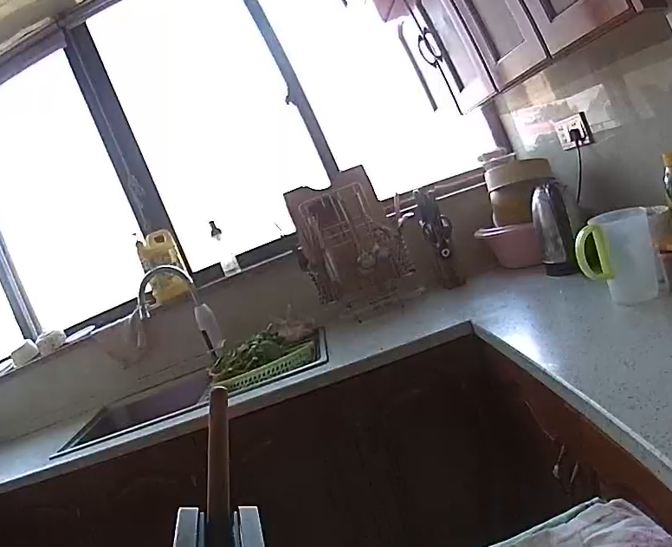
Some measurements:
<question>Please tell me the depth of pixel (420, 499) as seen from the camera. (Unit: m) Answer in a sentence.</question>
<answer>That's 1.23 meters.</answer>
<question>Please tell me the depth of pixel (457, 218) as seen from the camera. (Unit: m) Answer in a sentence.</question>
<answer>That's 1.62 meters.</answer>
<question>Please tell me the depth of pixel (23, 123) as seen from the camera. (Unit: m) Answer in a sentence.</question>
<answer>That's 1.83 meters.</answer>
<question>Please tell me the depth of pixel (292, 429) as seen from the camera. (Unit: m) Answer in a sentence.</question>
<answer>That's 1.19 meters.</answer>
<question>Please tell me the depth of pixel (403, 304) as seen from the camera. (Unit: m) Answer in a sentence.</question>
<answer>That's 1.55 meters.</answer>
<question>Please tell me the depth of pixel (351, 102) as seen from the camera. (Unit: m) Answer in a sentence.</question>
<answer>That's 1.89 meters.</answer>
<question>Using depth, how far is pixel (72, 277) from pixel (292, 429)? (Unit: m) Answer in a sentence.</question>
<answer>I get 1.20 meters.</answer>
